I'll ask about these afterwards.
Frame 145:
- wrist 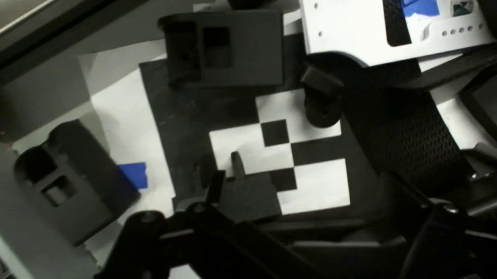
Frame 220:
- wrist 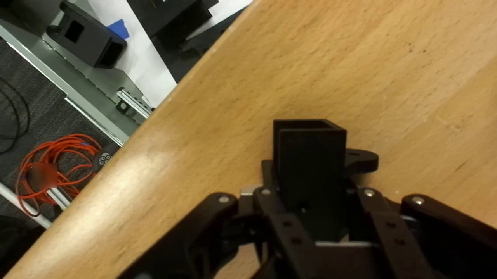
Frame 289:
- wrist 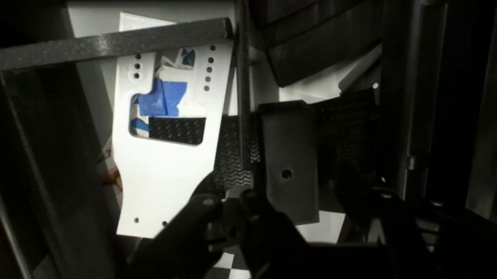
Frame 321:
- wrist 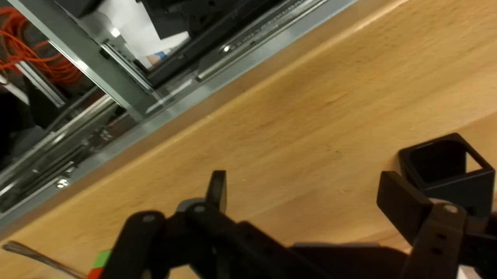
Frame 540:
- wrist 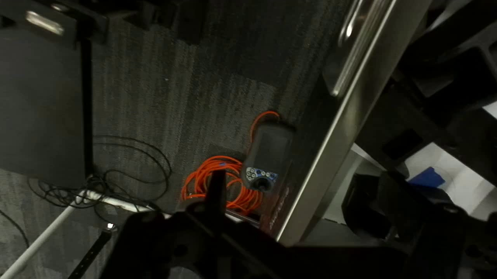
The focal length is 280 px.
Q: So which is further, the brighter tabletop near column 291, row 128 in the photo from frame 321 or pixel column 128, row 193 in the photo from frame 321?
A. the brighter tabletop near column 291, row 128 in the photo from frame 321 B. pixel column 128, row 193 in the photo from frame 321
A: B. pixel column 128, row 193 in the photo from frame 321
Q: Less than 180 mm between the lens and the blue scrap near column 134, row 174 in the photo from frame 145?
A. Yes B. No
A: B. No
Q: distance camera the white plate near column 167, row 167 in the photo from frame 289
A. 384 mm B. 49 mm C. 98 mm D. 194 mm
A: D. 194 mm
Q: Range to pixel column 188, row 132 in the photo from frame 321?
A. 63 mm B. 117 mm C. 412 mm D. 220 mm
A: D. 220 mm
